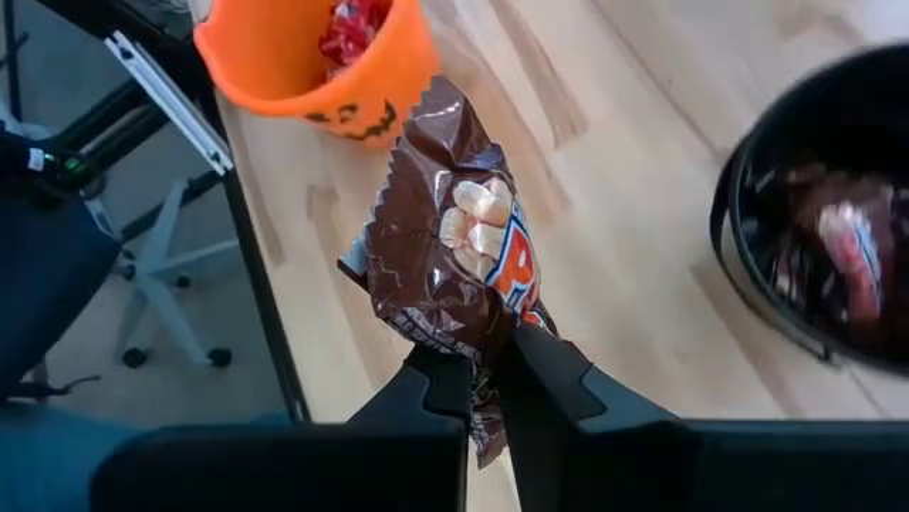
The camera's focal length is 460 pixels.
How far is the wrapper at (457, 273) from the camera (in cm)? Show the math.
Actual size ~ 3.3 cm
Endpoints: (388, 323), (527, 224)
Apparent size = sqrt((527 - 388)**2 + (323 - 224)**2) = 171 px
Distance from the camera = focal length * actual size / apparent size = 460 * 3.3 / 171 = 8.9 cm
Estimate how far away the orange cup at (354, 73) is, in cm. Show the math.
Actual size ~ 16.2 cm
Endpoints: (210, 73), (433, 73)
Apparent size = 433 - 210 = 223 px
Distance from the camera = focal length * actual size / apparent size = 460 * 16.2 / 223 = 33.4 cm
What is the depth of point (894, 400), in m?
0.265
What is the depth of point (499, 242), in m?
0.086
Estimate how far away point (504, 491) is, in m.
0.328
